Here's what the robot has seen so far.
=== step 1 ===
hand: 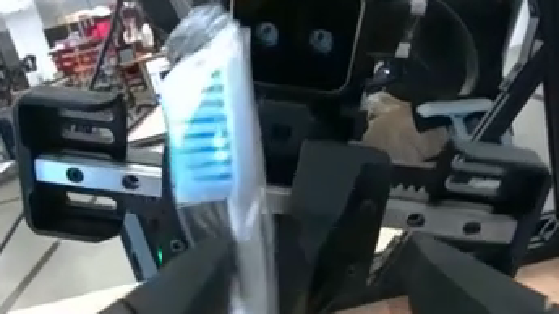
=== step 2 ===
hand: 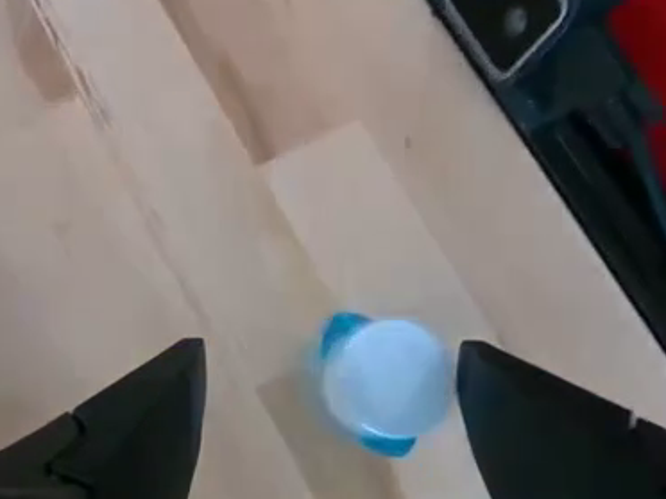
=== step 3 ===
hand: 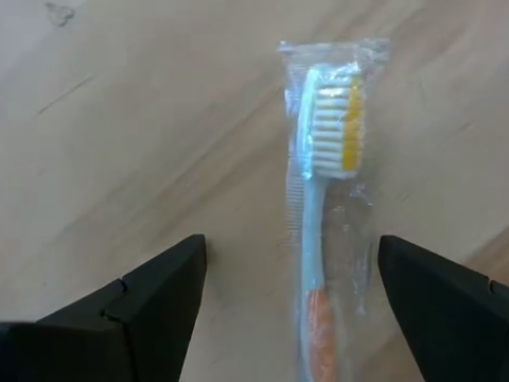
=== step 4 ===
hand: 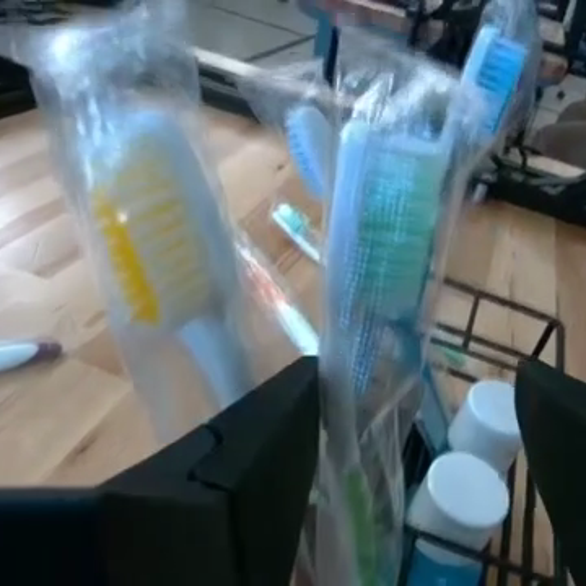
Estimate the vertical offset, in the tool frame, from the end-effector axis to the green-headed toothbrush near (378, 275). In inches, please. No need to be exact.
up: 1
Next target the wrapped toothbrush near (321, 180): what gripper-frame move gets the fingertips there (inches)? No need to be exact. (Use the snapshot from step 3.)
right: 0, up: 1, forward: 0
